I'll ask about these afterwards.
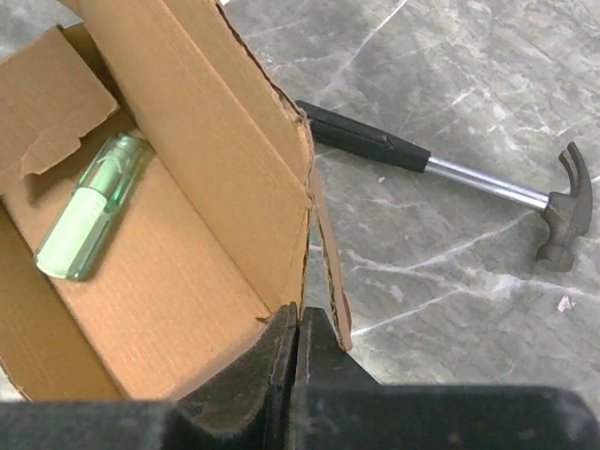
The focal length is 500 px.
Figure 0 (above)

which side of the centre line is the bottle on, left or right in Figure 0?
left
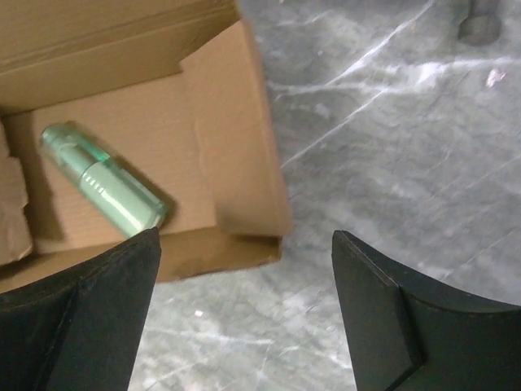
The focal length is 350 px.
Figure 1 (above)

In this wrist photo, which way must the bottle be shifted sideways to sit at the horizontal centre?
right
